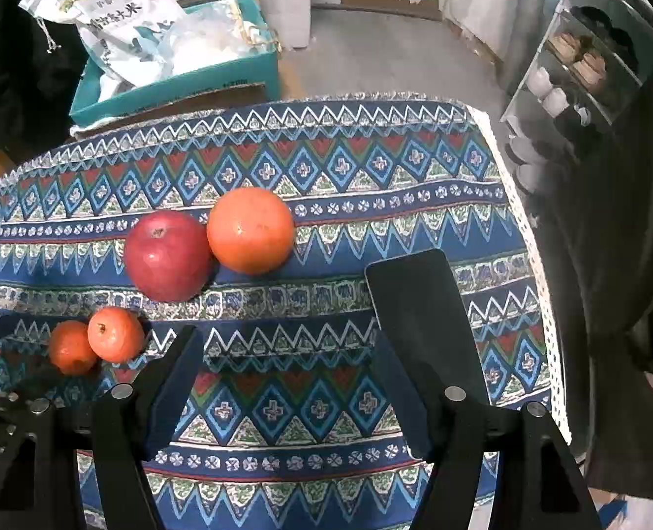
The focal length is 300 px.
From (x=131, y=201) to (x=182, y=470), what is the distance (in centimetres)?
25.0

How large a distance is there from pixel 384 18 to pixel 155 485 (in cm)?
174.5

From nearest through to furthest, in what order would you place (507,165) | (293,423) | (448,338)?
(293,423) → (448,338) → (507,165)

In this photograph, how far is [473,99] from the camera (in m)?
0.921

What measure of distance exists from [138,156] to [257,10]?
1.305 feet

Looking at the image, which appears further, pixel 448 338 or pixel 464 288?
pixel 464 288

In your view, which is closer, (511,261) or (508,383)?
(508,383)

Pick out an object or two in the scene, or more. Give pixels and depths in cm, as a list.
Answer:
- phone (419, 302): 23.0 cm

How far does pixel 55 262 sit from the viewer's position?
217mm

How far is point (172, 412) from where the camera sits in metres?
0.074

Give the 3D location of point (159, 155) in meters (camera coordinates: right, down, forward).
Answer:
(-0.165, -0.111, 0.257)

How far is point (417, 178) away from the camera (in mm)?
267

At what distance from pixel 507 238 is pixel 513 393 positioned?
13.5 centimetres

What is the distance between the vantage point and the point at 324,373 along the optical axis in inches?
8.64

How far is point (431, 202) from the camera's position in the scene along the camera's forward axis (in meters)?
0.259

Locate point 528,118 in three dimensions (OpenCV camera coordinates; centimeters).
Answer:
(71.7, -48.5, 78.5)

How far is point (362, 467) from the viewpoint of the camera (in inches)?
7.19

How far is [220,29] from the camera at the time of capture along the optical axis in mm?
346
